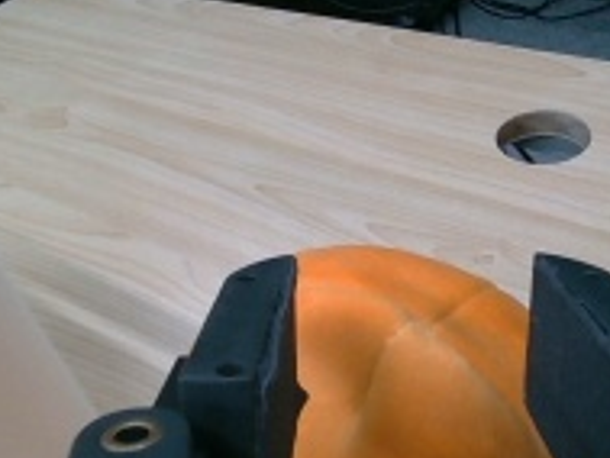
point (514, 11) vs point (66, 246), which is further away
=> point (514, 11)
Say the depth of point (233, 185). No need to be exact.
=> 0.40 m
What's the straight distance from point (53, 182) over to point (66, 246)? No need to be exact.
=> 0.07 m
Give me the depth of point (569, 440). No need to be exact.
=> 0.08 m
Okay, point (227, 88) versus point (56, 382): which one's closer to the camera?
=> point (56, 382)
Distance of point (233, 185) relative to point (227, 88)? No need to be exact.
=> 0.11 m
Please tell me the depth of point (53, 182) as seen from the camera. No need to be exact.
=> 0.44 m
